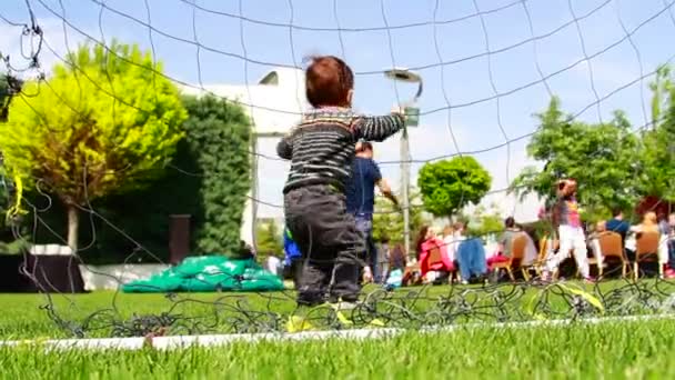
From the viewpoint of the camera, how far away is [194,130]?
15281 mm

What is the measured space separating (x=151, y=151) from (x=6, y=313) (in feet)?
21.4

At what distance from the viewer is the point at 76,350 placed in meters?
3.35

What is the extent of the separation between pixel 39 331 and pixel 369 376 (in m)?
2.79

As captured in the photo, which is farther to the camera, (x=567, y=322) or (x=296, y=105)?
(x=296, y=105)

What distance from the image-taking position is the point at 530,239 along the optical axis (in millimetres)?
16875

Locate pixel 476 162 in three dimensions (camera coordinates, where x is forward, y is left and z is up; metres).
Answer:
(5.59, -0.67, 0.13)

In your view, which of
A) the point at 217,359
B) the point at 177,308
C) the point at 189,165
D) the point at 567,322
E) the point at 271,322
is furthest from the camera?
the point at 189,165

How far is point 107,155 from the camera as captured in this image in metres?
13.7

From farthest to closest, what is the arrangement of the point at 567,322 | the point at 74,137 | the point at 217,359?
the point at 74,137 → the point at 567,322 → the point at 217,359

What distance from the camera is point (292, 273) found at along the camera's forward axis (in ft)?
23.4

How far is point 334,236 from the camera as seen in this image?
5.22 metres

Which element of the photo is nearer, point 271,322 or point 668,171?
point 271,322

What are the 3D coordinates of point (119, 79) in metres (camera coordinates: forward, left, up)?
(7.30, 1.38, 0.70)

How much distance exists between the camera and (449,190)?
300 inches

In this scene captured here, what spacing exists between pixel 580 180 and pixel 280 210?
176 cm

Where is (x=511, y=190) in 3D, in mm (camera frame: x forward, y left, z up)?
(5367, -807, -3)

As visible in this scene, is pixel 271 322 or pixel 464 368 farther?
pixel 271 322

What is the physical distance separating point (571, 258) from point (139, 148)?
6.20 metres

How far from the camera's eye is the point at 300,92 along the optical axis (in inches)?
224

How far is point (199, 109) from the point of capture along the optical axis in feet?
51.2

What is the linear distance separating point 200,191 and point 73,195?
566cm

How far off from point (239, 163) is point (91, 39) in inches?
156
